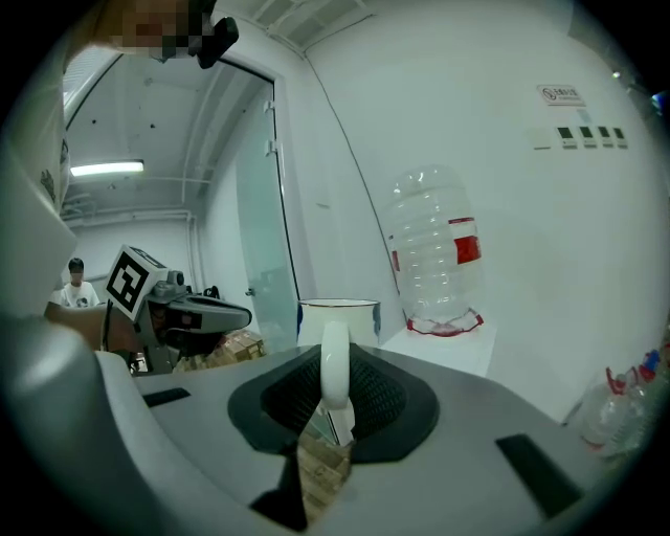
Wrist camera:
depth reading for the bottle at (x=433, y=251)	0.324 m
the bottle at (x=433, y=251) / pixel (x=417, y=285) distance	0.106 m
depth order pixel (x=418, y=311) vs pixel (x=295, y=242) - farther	Pixel (x=295, y=242)
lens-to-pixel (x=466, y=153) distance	0.413 m
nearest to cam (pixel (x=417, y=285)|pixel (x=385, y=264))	Pixel (x=417, y=285)
